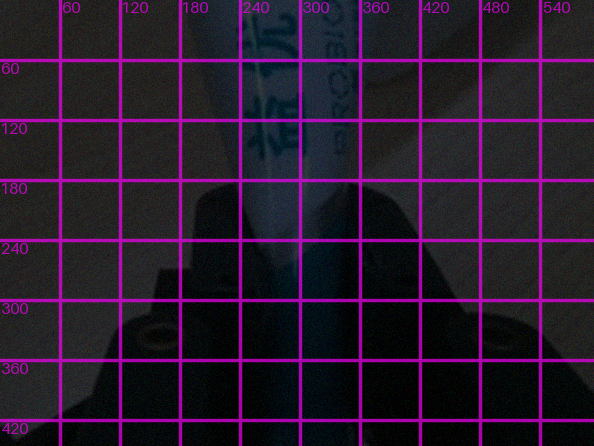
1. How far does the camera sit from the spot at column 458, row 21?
I'd say 25.5 cm.
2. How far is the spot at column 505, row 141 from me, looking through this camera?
Estimated at 25.8 cm.
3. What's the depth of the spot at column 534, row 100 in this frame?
About 26.4 cm from the camera.
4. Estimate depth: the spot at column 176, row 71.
It's 26.0 cm away.
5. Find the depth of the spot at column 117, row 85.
The depth is 25.6 cm.
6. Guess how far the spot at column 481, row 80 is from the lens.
That's 26.6 cm.
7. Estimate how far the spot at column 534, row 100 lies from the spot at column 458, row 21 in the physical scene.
I'd say 4.5 cm.
